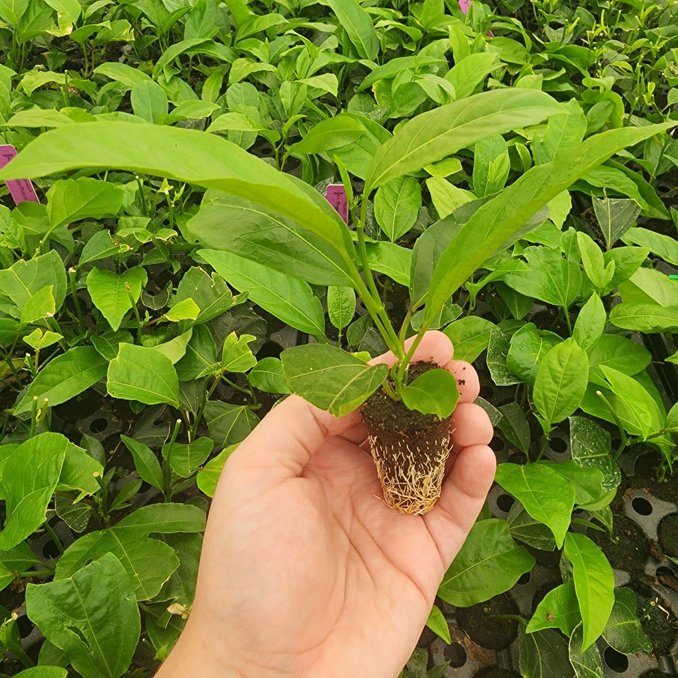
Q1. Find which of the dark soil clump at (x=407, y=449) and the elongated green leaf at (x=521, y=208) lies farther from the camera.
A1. The dark soil clump

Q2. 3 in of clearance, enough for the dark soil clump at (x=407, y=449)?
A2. Yes

